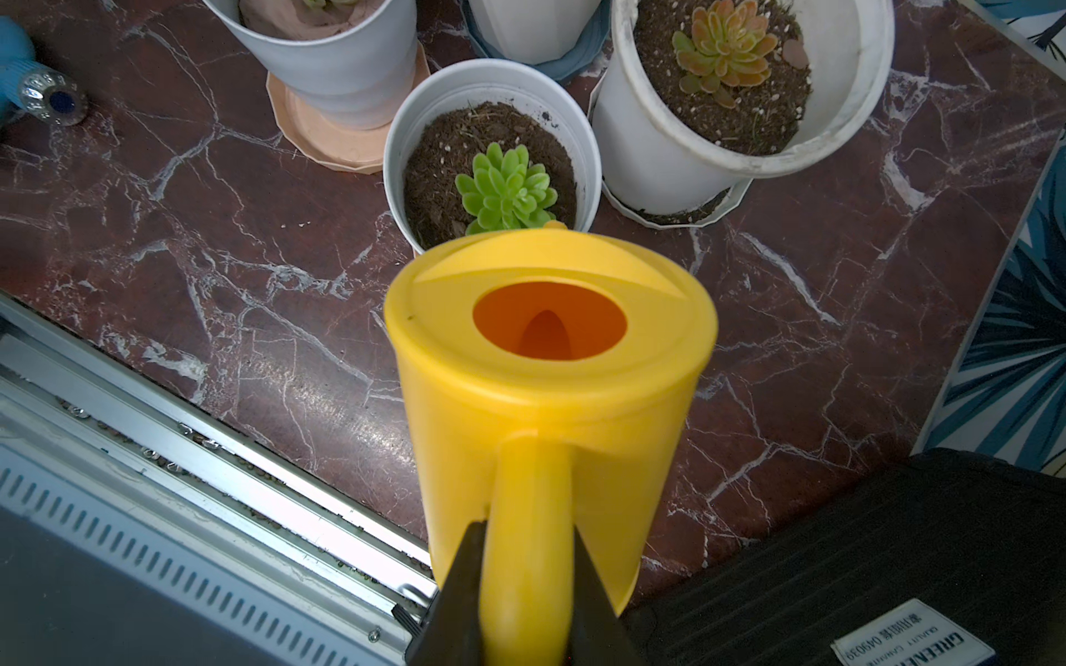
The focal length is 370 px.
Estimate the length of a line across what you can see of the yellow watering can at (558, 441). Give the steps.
Real size ≈ 7.3 cm
Edge pixels: (417, 469), (684, 418)
Size in pixels = √((684 − 417)² + (469 − 418)²) = 272 px
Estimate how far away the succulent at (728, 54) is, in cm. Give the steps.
Real size ≈ 5.8 cm
Edge pixels: (675, 54), (767, 54)
Size in pixels = 767 − 675 = 92 px
Depth = focal length × real size ÷ size in pixels = 370 × 5.8 ÷ 92 = 23.3 cm
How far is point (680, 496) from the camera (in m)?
0.351
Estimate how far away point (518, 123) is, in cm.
25.9
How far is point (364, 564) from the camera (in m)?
0.327
